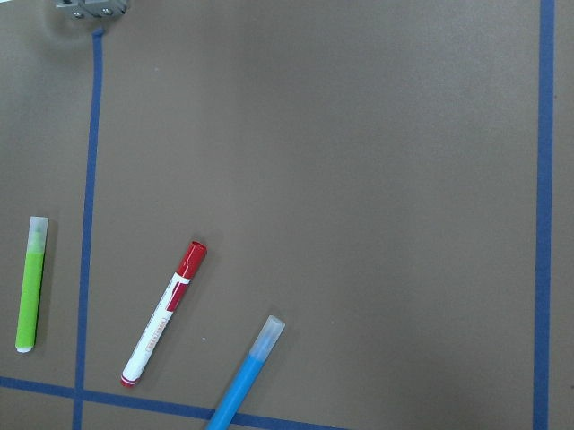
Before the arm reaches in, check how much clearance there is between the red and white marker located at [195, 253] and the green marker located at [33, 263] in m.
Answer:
0.107 m
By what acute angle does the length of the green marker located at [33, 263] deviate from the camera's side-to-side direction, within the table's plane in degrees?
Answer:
87°
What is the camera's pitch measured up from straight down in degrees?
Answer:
14°
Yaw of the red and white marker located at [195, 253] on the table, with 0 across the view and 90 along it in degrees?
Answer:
61°
